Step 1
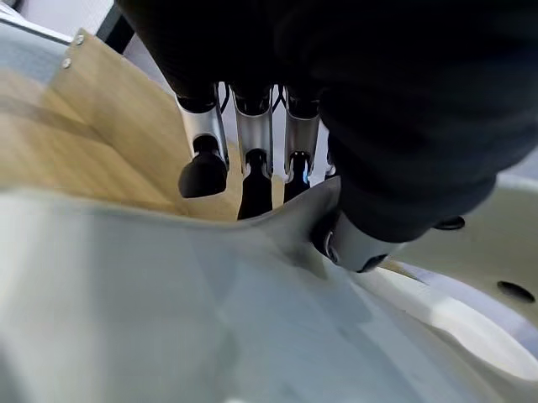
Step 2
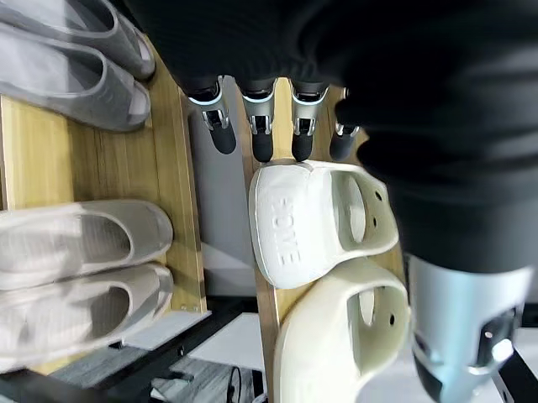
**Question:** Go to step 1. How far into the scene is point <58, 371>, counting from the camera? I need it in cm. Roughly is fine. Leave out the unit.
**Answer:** 7

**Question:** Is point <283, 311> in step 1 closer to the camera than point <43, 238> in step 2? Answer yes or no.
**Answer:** Yes.

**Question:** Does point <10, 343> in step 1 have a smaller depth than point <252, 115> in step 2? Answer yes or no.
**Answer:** Yes.

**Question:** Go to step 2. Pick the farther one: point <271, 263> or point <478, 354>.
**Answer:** point <271, 263>

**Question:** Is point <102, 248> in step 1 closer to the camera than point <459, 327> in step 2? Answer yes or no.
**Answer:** No.

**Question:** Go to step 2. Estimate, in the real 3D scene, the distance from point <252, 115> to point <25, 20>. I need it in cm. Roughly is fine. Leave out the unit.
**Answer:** 40

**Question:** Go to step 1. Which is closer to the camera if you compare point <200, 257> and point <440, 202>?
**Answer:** point <440, 202>

